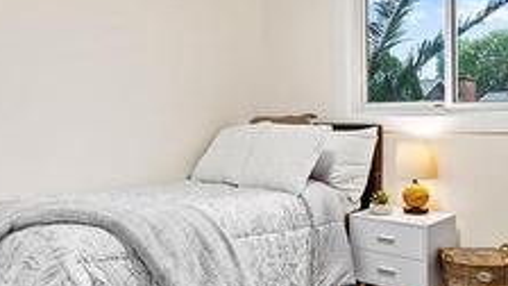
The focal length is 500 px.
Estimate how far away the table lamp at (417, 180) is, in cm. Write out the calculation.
Opposite edges: (417, 141), (417, 214)
Real size ≈ 38.8 cm
Size in pixels = 214 - 141 = 73 px
Depth = focal length × real size / size in pixels = 500 × 38.8 / 73 = 265.8 cm
